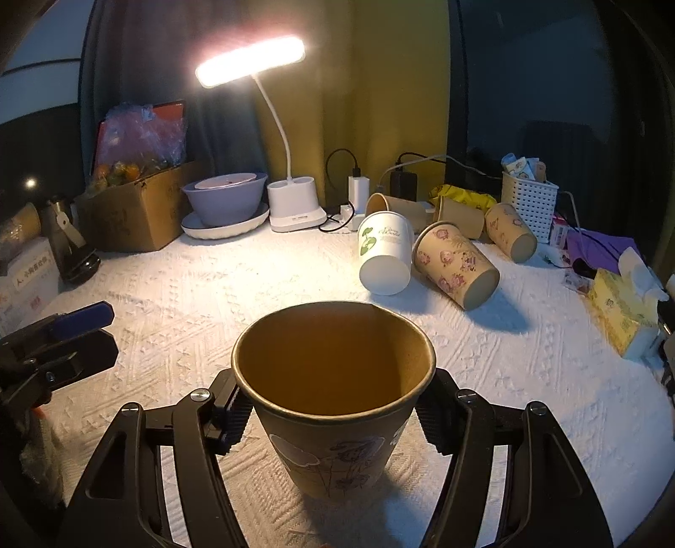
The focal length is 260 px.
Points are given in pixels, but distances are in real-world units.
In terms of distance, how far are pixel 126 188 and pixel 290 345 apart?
423 millimetres

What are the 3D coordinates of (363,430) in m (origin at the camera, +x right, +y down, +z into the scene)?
(0.008, 0.043, 0.064)

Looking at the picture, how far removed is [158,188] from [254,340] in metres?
0.422

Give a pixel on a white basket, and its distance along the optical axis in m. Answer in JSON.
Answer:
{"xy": [529, 197], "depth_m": 0.350}

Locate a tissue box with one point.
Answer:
(620, 307)

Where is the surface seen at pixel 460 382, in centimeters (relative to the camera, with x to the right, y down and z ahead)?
(9.6, 8.0, 16.9)

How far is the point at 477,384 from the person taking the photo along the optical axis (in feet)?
0.540

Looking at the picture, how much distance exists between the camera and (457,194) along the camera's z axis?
16.33 inches

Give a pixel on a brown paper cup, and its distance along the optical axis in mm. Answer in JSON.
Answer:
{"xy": [333, 396], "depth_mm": 122}

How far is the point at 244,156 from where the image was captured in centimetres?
47.3

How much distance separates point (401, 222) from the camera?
293 millimetres

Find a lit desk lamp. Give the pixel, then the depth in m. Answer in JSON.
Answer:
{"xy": [295, 210], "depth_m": 0.472}

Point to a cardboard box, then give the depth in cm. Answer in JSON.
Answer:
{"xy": [135, 210], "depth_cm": 33.7}

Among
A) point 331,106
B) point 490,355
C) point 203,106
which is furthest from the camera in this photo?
point 203,106

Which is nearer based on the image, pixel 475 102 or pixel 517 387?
pixel 517 387

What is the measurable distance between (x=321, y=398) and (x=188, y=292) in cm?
24.0

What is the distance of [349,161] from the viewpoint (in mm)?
458

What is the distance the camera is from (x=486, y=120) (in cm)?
42.7

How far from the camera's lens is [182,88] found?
398mm

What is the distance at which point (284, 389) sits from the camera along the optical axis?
0.360 feet

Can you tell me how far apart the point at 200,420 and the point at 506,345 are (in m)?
0.238

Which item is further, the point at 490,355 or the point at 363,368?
the point at 490,355

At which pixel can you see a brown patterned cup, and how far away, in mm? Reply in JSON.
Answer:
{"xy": [456, 265], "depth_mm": 231}
